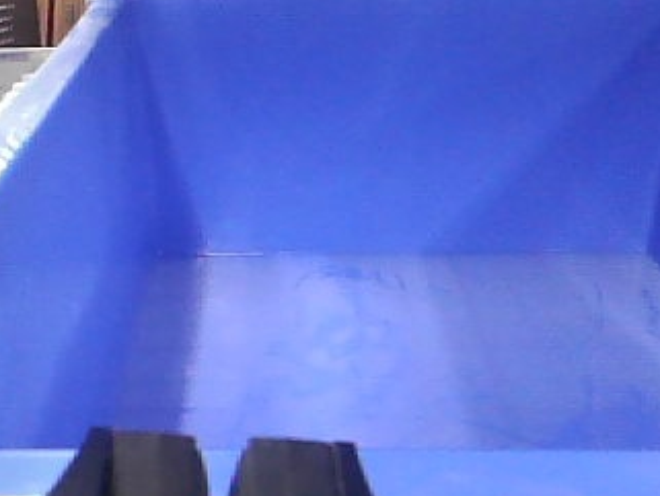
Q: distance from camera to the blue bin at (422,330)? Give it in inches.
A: 22.3 inches
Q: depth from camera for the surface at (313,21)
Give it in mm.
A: 597 millimeters
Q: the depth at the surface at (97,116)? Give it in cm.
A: 47.0 centimeters
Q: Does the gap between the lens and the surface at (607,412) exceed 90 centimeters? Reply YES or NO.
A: NO
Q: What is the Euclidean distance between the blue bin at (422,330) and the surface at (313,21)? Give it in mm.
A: 188 millimeters
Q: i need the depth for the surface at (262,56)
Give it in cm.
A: 60.2 centimeters
